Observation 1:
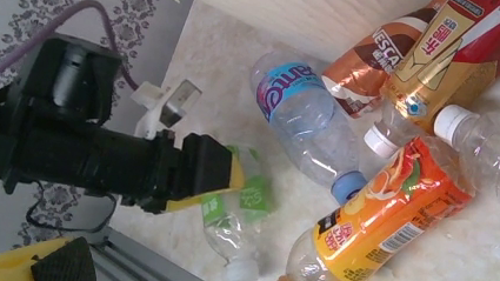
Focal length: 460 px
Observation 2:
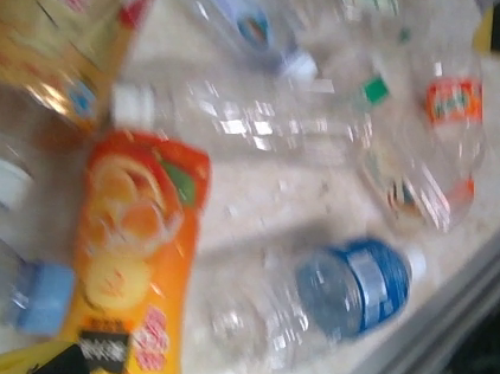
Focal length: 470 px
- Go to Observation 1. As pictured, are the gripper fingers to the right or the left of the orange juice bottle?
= left
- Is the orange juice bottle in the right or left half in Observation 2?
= left
